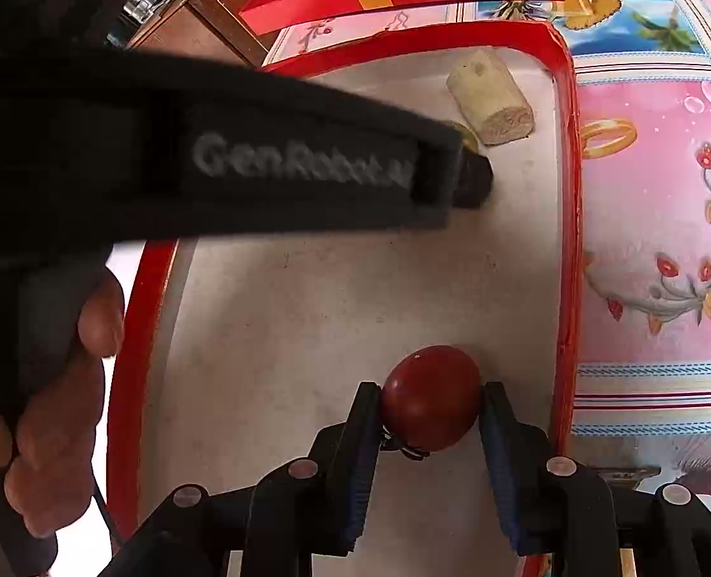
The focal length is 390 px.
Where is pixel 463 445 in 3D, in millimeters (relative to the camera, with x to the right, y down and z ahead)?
(35, 53, 120)

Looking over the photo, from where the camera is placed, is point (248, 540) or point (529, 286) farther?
point (529, 286)

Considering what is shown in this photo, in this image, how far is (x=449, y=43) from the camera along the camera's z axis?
15.7cm

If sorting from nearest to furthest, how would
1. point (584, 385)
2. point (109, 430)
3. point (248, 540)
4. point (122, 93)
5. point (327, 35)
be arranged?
1. point (122, 93)
2. point (248, 540)
3. point (584, 385)
4. point (109, 430)
5. point (327, 35)

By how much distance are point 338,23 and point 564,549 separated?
0.318m

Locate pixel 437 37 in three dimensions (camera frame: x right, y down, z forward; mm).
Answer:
(33, -119, 155)

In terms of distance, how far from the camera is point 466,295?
5.33 inches

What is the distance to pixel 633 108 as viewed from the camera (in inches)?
4.89

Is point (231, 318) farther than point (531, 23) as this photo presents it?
Yes

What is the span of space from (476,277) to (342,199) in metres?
0.099

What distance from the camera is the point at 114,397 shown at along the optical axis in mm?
179

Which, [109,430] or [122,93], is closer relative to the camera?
[122,93]

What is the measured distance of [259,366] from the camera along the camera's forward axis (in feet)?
0.563

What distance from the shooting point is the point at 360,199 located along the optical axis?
0.160ft

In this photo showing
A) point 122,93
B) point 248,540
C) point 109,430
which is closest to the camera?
point 122,93

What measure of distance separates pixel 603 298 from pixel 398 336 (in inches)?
2.96

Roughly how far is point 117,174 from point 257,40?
1459mm

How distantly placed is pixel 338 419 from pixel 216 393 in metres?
0.071

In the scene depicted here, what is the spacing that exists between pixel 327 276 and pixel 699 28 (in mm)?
236

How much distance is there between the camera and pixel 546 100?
0.141 meters

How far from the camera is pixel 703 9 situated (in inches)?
4.37

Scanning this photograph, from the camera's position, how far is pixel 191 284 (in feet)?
0.699

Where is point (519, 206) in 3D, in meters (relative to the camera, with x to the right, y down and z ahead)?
(0.060, -0.031, 0.135)
